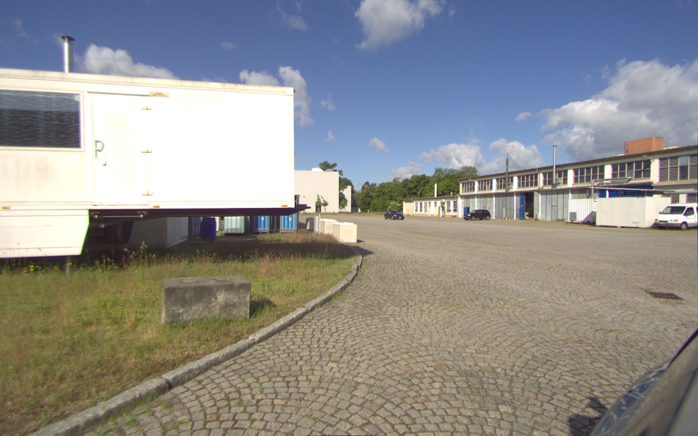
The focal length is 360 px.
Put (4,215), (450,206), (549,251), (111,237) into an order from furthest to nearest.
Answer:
(450,206) > (549,251) > (111,237) > (4,215)

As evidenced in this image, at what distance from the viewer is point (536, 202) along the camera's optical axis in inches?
2018

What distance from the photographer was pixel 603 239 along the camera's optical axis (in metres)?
17.1

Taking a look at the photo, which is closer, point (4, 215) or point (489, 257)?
point (4, 215)

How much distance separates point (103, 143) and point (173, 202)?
161 centimetres

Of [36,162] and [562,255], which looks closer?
[36,162]

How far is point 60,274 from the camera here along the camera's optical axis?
6.17m

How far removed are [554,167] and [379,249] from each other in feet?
150

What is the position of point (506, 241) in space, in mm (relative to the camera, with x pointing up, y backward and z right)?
(-1306, -17847, 8023)

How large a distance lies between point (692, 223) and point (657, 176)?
10.5 meters

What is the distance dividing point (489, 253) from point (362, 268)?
597 centimetres

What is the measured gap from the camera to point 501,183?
59830mm

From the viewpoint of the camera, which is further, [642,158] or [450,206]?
[450,206]

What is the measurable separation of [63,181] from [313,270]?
4.95 m

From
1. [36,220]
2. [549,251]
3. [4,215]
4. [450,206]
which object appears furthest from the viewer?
[450,206]

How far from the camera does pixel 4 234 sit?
21.2 ft

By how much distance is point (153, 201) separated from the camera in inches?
276

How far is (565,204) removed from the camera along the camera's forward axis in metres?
47.5

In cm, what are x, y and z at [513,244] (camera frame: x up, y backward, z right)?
(-132, -1604, 750)

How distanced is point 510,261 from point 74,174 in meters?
10.7

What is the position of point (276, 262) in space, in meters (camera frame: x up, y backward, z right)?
(-1.09, -8.38, -1.58)

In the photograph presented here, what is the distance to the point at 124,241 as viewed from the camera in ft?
29.9

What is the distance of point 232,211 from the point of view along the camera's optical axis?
7861 millimetres
